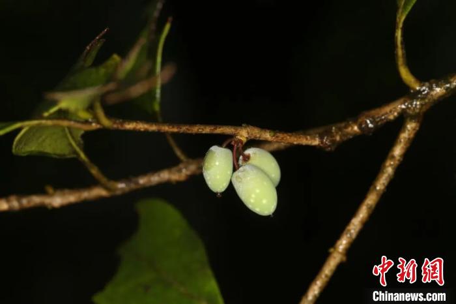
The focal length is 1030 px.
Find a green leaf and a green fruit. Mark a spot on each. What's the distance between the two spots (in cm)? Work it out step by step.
Green leaf: pixel (73, 109), depth ≈ 26.0 cm
Green fruit: pixel (255, 189), depth ≈ 27.2 cm
Offset in the image plane ≈ 5.1 cm
Depth offset = 27.2 - 26.0 = 1.2 cm
Distance = √(offset in the image plane² + depth offset²) = √(5.1² + 1.2²) = 5.2 cm
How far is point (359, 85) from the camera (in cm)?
37.5
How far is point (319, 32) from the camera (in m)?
0.38
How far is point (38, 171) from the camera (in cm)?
39.8
